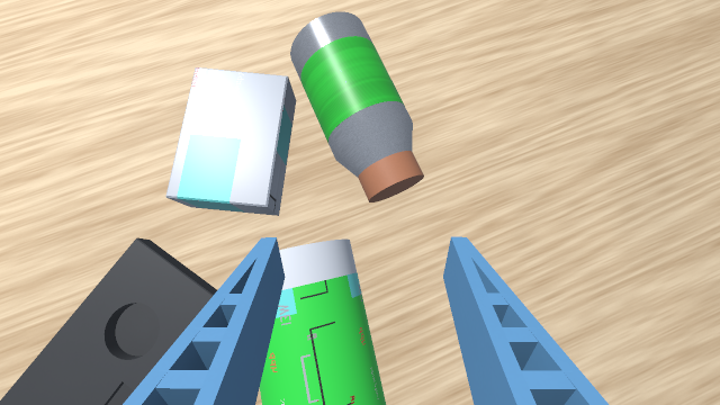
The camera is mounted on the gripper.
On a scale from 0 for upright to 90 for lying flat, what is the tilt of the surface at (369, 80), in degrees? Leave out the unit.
74
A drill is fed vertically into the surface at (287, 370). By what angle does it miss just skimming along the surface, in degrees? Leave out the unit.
71
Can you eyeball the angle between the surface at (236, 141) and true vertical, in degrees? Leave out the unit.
90
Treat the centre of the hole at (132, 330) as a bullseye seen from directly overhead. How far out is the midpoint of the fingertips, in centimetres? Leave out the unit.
11
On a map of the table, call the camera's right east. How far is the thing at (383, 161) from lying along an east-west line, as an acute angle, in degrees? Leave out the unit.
66
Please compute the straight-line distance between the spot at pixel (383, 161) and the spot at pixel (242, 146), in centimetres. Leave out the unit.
7
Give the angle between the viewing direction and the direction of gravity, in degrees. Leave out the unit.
12
